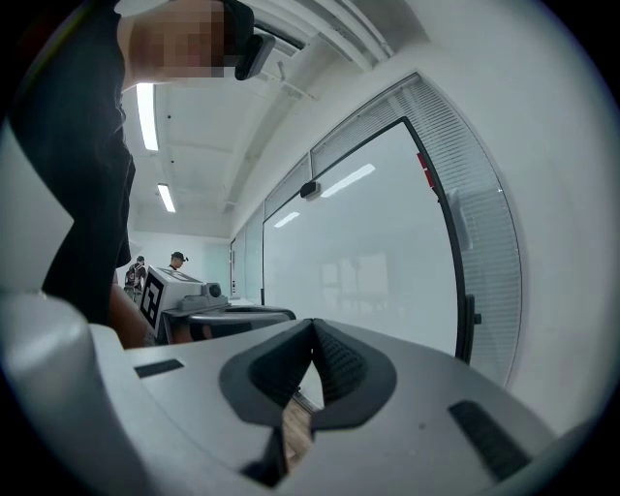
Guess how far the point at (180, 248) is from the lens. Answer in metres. 3.459 m
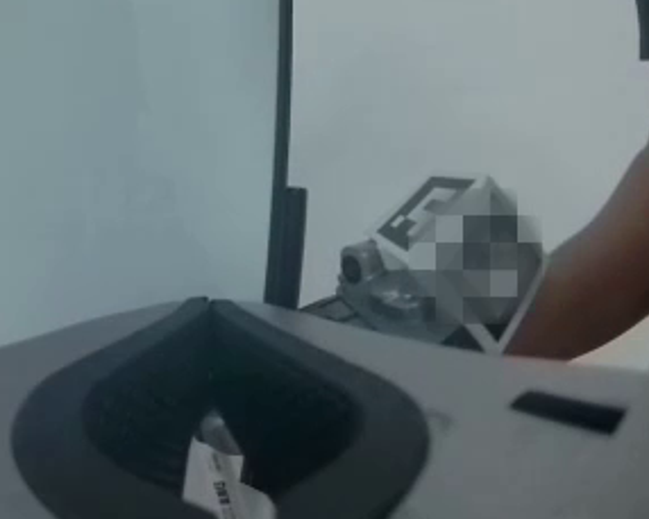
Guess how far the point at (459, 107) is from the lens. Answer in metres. 0.757 m
